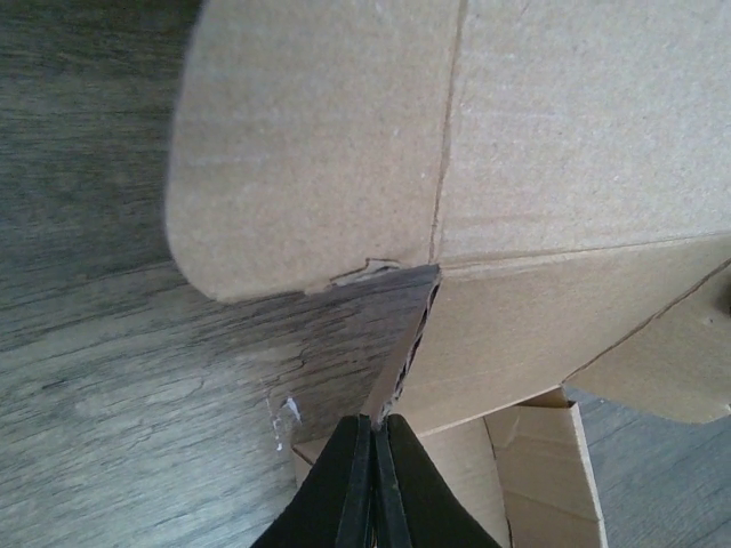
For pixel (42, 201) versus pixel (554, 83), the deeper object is pixel (42, 201).
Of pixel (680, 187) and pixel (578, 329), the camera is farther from pixel (578, 329).
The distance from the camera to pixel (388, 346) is 23.0 cm.
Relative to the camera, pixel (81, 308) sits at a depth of 17.6 cm.
